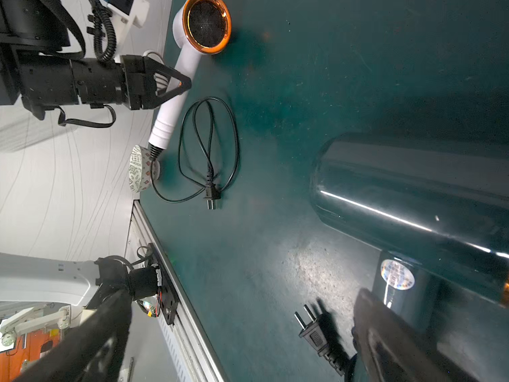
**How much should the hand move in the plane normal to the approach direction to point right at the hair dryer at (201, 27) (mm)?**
The gripper should go 69 mm left and 125 mm up.

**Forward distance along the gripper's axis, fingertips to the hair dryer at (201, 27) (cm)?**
Still 38.9 cm.

